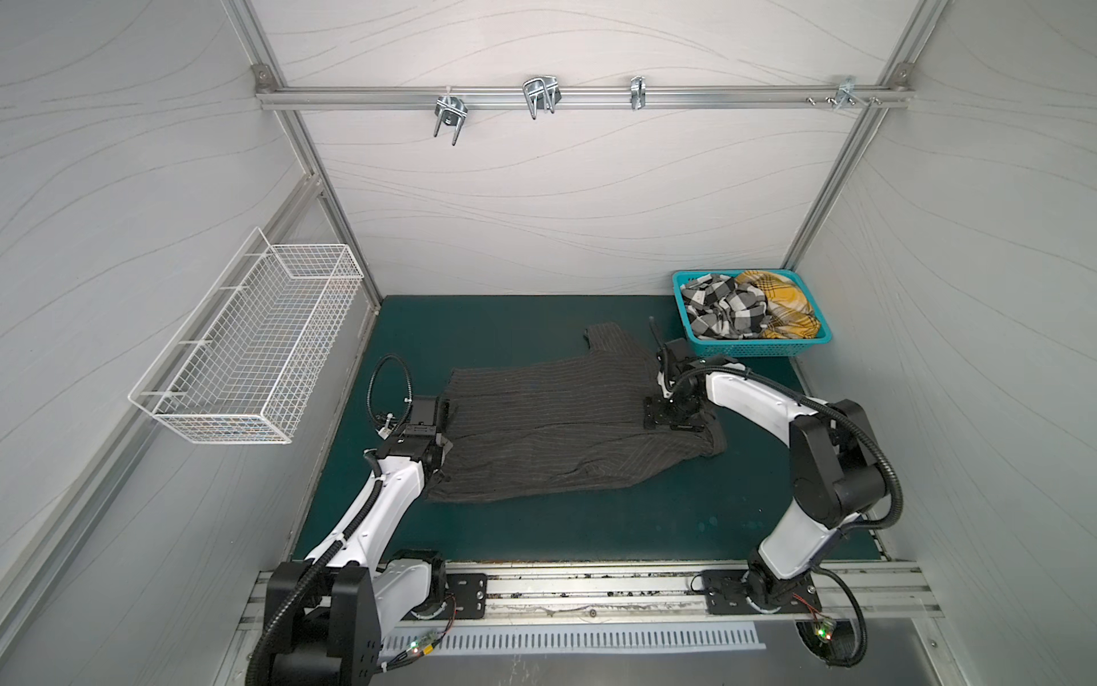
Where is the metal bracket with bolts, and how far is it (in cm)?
(846, 91), 78.8 cm
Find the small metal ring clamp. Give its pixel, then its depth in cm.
(638, 95), 80.5 cm
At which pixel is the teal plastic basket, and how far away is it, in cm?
(766, 312), 105.4 cm
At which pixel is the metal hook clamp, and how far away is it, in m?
(449, 108), 0.811 m
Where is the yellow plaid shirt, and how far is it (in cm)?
(790, 314), 105.3 cm
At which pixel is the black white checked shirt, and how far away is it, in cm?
(719, 306), 111.8 cm
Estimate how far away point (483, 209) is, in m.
1.049
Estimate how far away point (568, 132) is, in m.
0.901
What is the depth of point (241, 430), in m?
0.580
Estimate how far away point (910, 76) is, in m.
0.800
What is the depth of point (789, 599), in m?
0.695
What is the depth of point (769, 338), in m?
1.068
